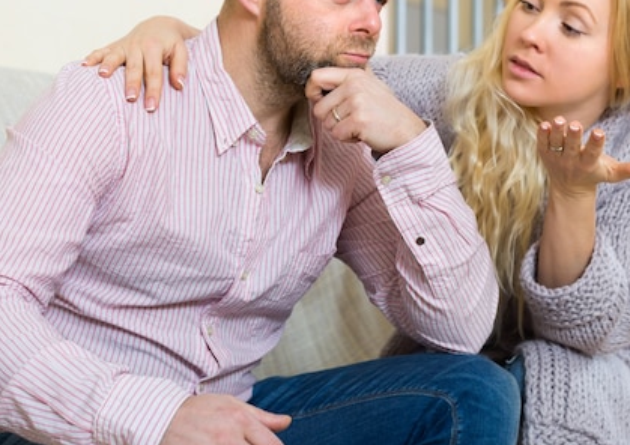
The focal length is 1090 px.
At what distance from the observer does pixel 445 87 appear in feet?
5.56

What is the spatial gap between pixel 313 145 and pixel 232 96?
14 cm

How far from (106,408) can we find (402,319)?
531 mm

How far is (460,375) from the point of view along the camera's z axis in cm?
125

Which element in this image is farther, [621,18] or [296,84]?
[621,18]

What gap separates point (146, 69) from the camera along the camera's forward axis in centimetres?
124

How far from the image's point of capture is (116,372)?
1032mm

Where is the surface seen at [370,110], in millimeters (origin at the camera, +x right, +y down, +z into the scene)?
(66, -133, 1286)

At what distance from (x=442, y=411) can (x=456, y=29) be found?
2.01m

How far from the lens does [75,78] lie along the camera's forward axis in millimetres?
1189

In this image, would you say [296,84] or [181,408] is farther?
[296,84]

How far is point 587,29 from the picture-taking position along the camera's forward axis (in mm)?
1571

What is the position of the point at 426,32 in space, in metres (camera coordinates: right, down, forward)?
(0.30, -0.50, 2.87)

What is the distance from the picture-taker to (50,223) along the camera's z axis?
1.09m

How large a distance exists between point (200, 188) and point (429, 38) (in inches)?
67.9

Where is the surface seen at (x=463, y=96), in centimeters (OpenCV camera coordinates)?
(22, -19, 163)

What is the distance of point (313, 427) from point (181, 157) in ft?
1.17

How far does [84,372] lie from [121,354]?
21 centimetres

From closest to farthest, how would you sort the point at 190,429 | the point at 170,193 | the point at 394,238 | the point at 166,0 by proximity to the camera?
the point at 190,429 → the point at 170,193 → the point at 394,238 → the point at 166,0

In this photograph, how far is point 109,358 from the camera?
4.01 ft

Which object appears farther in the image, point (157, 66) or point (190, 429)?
point (157, 66)

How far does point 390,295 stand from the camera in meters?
1.44

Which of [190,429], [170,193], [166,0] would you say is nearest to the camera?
[190,429]
